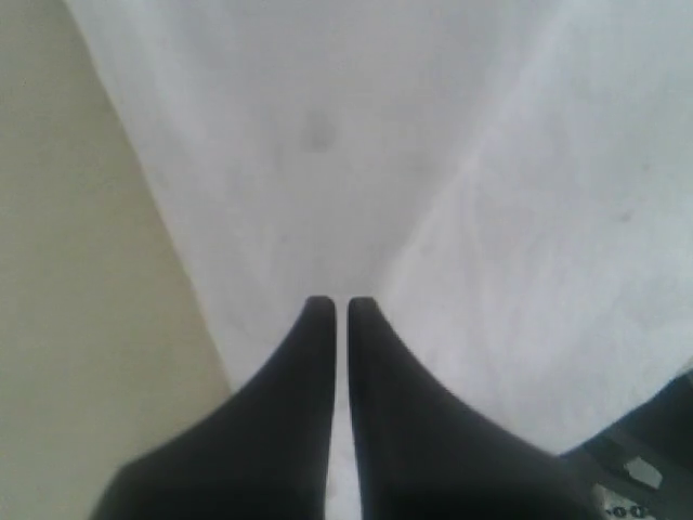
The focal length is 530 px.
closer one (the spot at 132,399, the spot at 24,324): the spot at 24,324
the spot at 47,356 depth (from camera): 14 centimeters
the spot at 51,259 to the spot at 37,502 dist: 9 centimeters
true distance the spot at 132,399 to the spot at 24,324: 4 centimeters
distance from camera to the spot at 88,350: 14 centimeters
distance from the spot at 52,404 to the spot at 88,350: 2 centimeters
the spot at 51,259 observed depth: 12 centimeters
